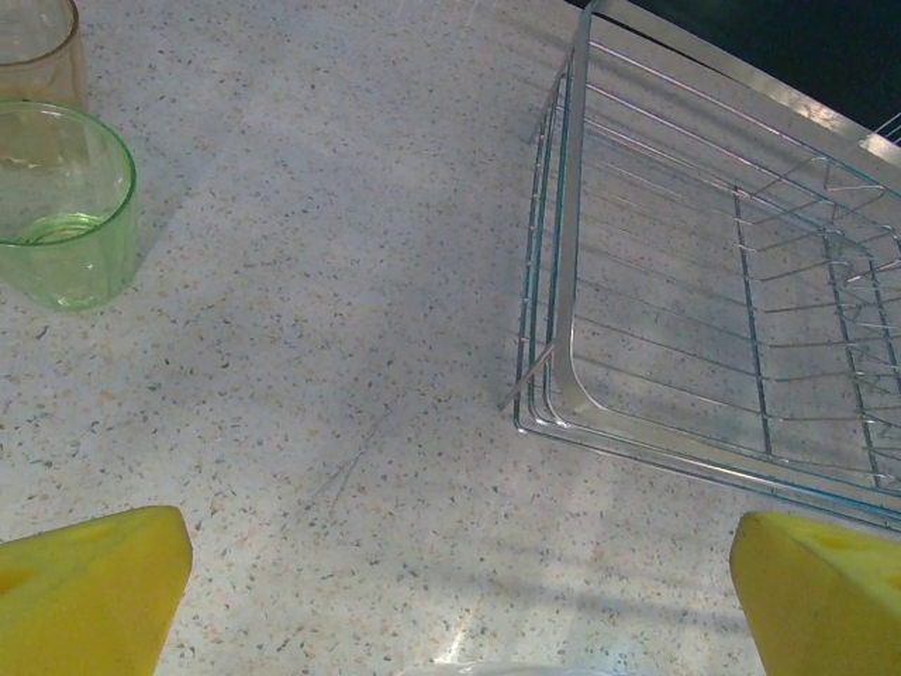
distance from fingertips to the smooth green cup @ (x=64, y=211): 30.1 centimetres
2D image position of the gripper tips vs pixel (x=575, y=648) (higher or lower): higher
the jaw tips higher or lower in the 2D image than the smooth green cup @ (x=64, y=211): lower
